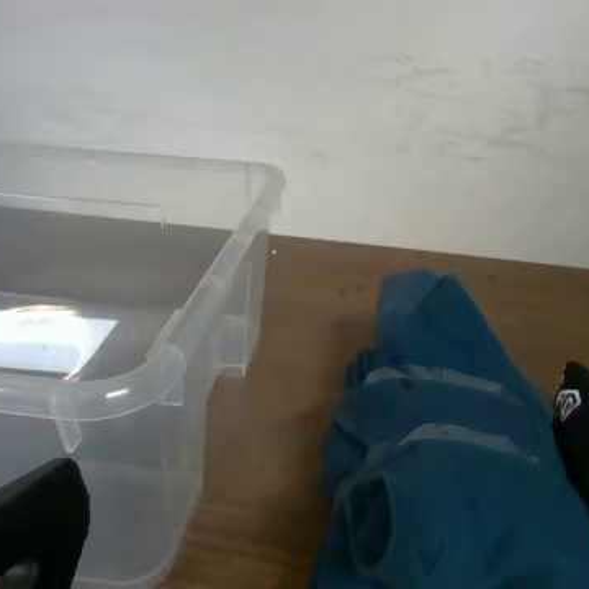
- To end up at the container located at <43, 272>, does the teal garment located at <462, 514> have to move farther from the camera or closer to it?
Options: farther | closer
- farther
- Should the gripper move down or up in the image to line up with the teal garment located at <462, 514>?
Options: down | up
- down
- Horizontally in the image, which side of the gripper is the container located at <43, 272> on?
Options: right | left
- left
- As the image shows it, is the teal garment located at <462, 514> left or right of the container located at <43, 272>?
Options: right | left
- right
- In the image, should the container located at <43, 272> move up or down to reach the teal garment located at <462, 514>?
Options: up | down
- down
